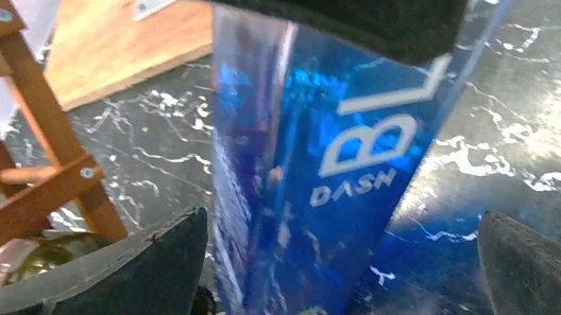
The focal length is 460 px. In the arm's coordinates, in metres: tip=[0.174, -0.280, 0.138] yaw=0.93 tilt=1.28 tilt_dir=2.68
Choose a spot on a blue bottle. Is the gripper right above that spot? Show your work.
Blue bottle: pixel (329, 115)
Going straight down, the gripper lands at: (341, 219)
Gap right in the image ≈ 0.021 m (measured parallel to the ground, though from here the point appears left of the landing spot)
Gap up in the image ≈ 0.015 m
Image right, in the arm's axes = (cos(yaw), sin(yaw)) = (cos(0.93), sin(0.93)) = (0.598, 0.802)
Image up, in the arm's axes = (-sin(yaw), cos(yaw)) = (-0.802, 0.598)
Move = gap right · image right + gap up · image up = 0.021 · (0.598, 0.802) + 0.015 · (-0.802, 0.598) = (0.001, 0.026) m
Goal = tip + move = (0.174, -0.280) + (0.001, 0.026) = (0.175, -0.254) m
Length of the move = √(0.001² + 0.026²) = 0.026 m
Lined up (within 0.02 m)? 0.026 ≥ 0.02, so no
